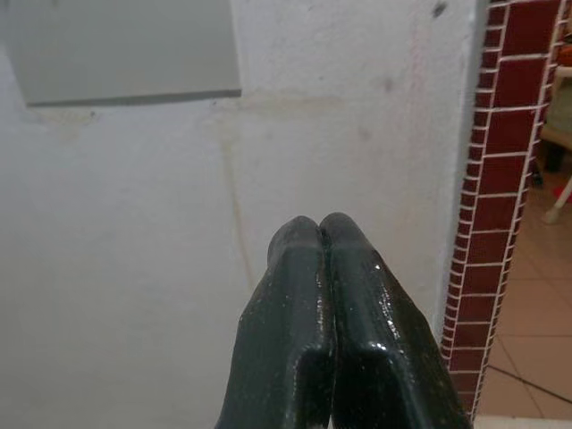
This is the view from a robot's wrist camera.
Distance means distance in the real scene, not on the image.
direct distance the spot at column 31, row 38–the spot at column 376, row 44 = 0.407 meters
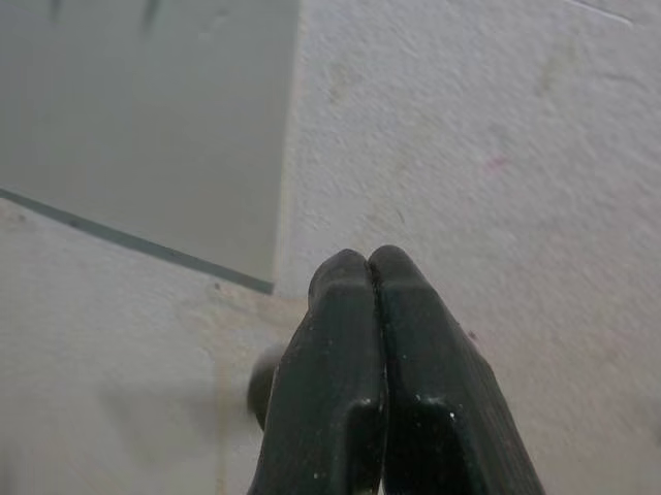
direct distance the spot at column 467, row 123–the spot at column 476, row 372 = 0.099 meters
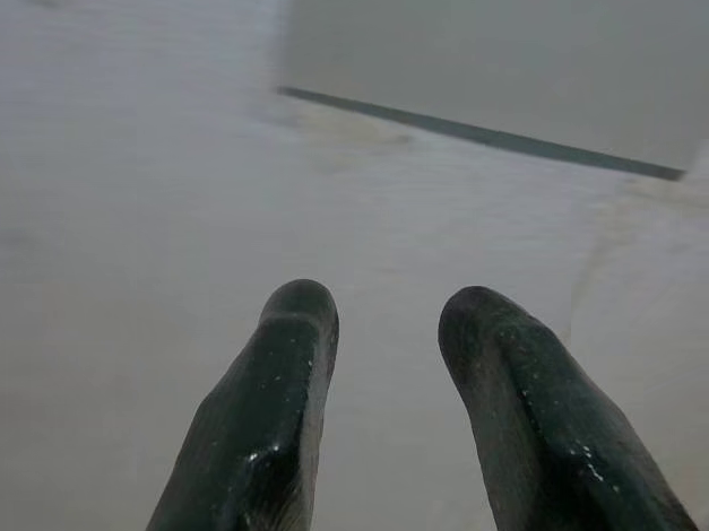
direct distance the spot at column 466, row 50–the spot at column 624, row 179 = 0.158 meters
